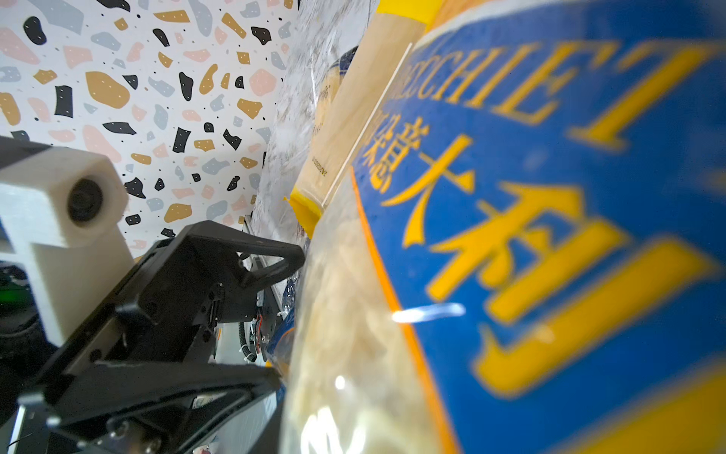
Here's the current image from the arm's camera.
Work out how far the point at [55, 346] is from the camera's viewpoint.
11.6cm

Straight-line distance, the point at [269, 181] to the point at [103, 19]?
39.5cm

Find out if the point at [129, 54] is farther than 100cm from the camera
no

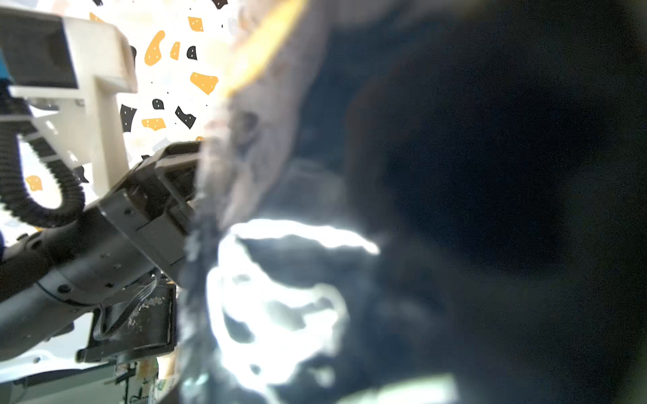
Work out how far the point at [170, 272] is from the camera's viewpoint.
13.2cm

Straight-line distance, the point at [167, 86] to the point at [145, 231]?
47.0cm

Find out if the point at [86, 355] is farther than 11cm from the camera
yes

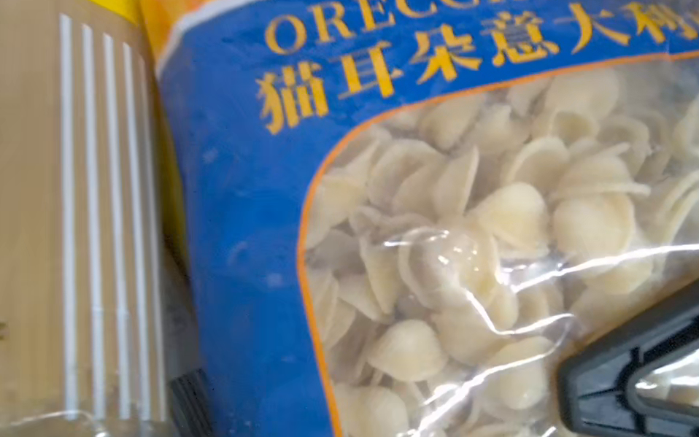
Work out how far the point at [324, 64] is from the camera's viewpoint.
13.1cm

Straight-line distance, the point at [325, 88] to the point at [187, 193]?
4.2cm

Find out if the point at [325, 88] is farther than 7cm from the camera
yes

